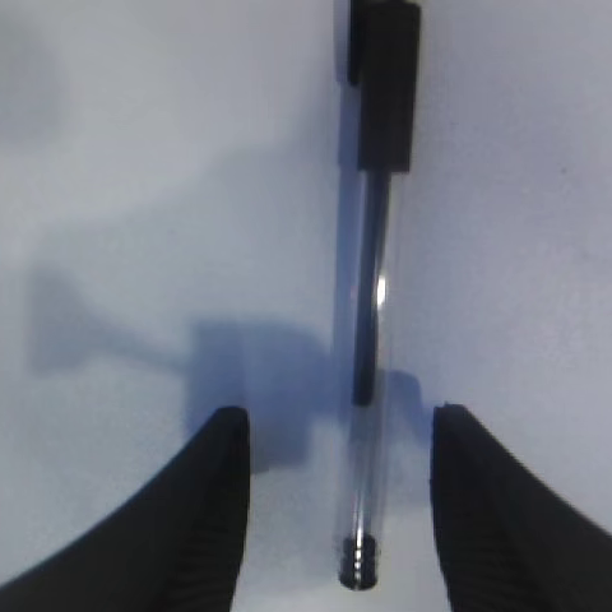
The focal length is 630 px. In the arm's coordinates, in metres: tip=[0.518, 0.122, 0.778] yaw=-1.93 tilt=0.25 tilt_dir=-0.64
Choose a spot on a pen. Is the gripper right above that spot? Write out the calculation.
Pen: at (385, 26)
Where the gripper would land: (338, 432)
Gap right in the image ≈ 0.008 m
Gap up in the image ≈ 0.079 m
Image right, in the arm's axes = (cos(yaw), sin(yaw)) = (cos(-1.93), sin(-1.93)) = (-0.352, -0.936)
Image up, in the arm's axes = (-sin(yaw), cos(yaw)) = (0.936, -0.352)
Move = gap right × image right + gap up × image up = 0.008 × (-0.352, -0.936) + 0.079 × (0.936, -0.352) = (0.071, -0.035) m
New position = tip + move = (0.518, 0.122) + (0.071, -0.035) = (0.589, 0.087) m
Length of the move = √(0.071² + (-0.035)²) = 0.079 m
Lined up (within 0.02 m)? 0.079 ≥ 0.02, so no
